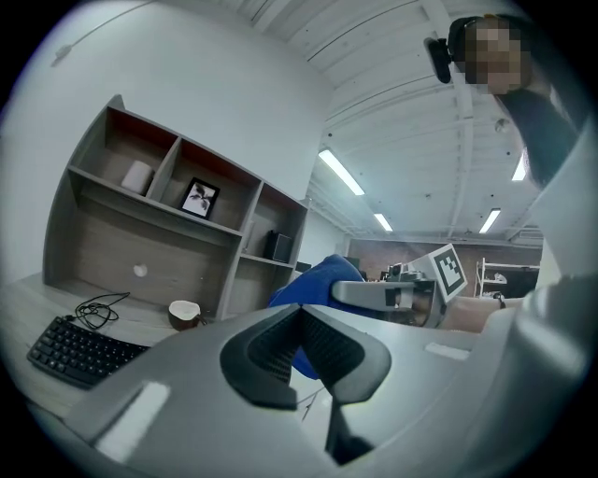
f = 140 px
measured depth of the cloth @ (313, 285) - 16.9cm.
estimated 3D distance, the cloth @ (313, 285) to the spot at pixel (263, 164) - 67.6cm.
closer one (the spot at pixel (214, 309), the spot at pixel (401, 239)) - The spot at pixel (214, 309).
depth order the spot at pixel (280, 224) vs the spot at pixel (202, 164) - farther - The spot at pixel (280, 224).
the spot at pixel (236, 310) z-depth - 56.4cm.
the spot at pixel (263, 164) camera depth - 65.4cm.
